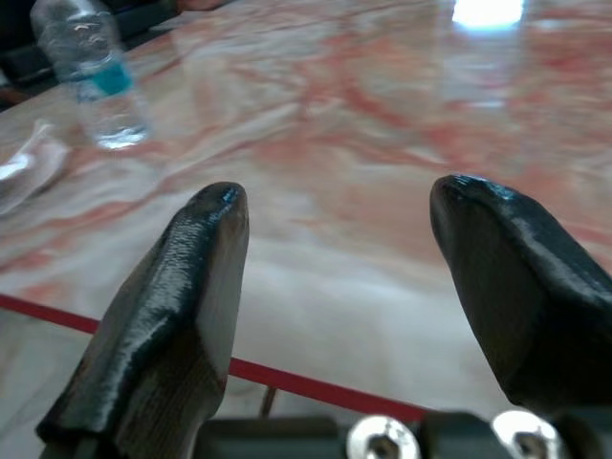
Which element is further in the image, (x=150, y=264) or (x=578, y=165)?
(x=578, y=165)

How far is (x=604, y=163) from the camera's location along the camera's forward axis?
0.225 meters

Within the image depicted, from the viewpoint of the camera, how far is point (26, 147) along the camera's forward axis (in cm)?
28.1

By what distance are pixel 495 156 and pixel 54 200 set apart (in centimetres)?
30.5

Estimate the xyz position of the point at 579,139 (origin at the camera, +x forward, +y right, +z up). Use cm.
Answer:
(24.8, 17.7, 5.6)

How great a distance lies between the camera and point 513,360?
0.218ft

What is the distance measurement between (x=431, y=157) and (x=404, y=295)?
11.9 cm

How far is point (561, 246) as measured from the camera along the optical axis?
61 millimetres

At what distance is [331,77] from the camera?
1.297ft

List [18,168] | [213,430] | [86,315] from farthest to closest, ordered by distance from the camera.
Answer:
[18,168] → [86,315] → [213,430]

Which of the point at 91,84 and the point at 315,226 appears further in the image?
the point at 91,84

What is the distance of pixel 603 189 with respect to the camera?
0.207 metres

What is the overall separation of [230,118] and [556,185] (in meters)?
0.258

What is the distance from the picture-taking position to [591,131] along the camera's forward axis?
0.253 meters

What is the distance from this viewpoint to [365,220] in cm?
21.4

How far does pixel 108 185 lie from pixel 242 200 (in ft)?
0.773

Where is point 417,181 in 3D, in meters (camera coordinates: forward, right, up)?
(0.236, 0.069, 0.027)

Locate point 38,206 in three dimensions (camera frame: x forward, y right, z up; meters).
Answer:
(0.278, -0.190, 0.015)

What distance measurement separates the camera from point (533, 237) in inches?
2.49

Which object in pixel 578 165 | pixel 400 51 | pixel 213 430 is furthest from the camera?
pixel 400 51

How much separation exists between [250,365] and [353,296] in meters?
0.053

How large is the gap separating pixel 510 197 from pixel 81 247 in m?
0.235

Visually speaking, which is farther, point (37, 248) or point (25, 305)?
point (37, 248)
